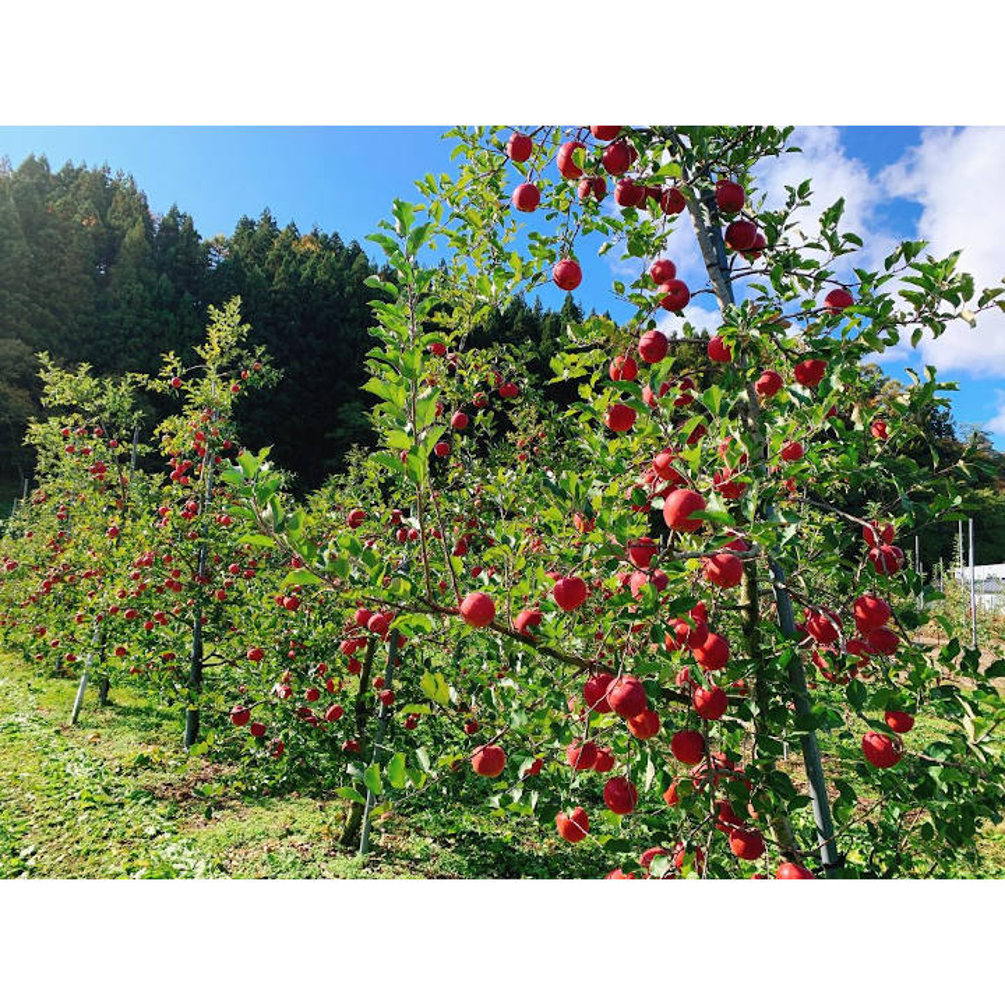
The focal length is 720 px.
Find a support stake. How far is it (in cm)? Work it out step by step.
Pixel: (380, 741)
Edge pixels: (363, 853), (394, 633)
Apparent size = √((394 - 363)² + (853 - 633)²) = 222 px
Actual size ≈ 95.0 cm
Depth = focal length × actual size / apparent size = 720 × 95.0 / 222 = 308.1 cm
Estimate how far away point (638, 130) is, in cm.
156.3
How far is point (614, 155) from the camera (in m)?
1.503
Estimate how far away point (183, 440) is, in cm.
413.3
